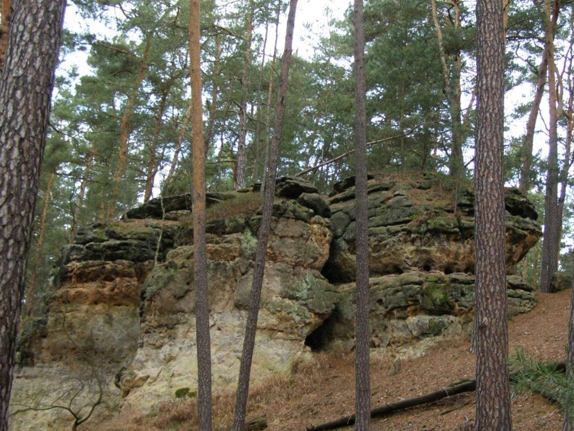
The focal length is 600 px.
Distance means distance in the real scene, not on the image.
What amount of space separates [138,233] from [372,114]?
8488 millimetres

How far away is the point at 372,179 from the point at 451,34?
501 cm

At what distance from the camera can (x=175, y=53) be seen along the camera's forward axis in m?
19.7

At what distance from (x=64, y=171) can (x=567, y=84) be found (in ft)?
66.8

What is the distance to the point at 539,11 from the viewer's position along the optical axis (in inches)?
713

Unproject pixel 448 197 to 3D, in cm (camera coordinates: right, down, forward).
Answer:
(481, -54, 1757)

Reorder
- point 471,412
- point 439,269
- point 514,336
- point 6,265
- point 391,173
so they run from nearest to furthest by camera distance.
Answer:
point 6,265, point 471,412, point 514,336, point 439,269, point 391,173

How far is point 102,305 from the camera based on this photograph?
17.1m

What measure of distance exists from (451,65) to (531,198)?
14.8 m

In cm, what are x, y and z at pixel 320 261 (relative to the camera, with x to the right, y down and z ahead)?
(95, 127, 1678)

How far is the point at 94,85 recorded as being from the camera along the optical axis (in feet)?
70.4

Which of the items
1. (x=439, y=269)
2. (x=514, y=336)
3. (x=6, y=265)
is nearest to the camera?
(x=6, y=265)

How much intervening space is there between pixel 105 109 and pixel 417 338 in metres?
15.2

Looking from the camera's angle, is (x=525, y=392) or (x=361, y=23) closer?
(x=525, y=392)

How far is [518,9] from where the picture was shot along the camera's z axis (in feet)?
60.8

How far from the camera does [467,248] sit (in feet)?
53.9

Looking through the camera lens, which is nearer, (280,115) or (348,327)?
(280,115)

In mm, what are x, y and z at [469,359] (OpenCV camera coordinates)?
(4066, 3187, 13122)

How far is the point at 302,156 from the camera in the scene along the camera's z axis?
2655 centimetres

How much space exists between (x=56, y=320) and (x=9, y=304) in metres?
12.6

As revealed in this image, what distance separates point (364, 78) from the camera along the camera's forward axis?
1172cm

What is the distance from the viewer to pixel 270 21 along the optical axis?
2218cm

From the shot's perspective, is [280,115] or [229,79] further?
[229,79]
